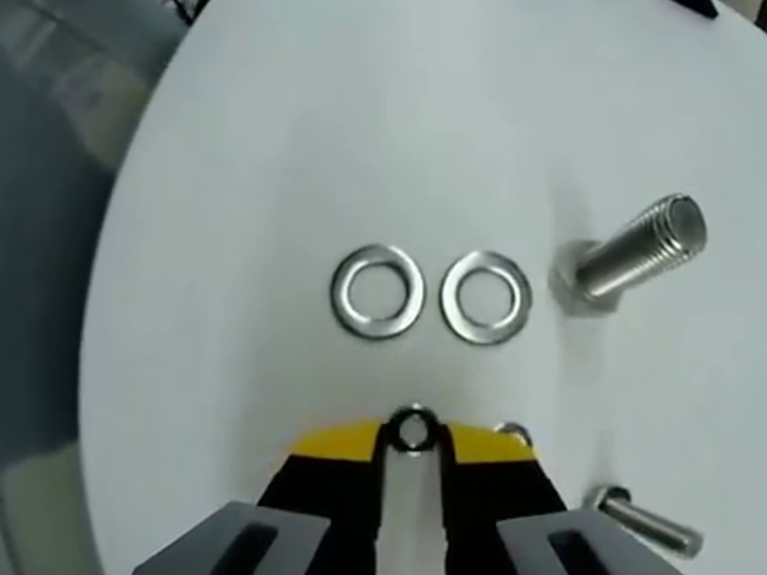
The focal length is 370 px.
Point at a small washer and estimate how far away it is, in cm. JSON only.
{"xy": [467, 328], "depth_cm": 13.1}
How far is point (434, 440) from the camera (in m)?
0.12
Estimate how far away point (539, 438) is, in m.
0.12
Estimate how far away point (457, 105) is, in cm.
16.1
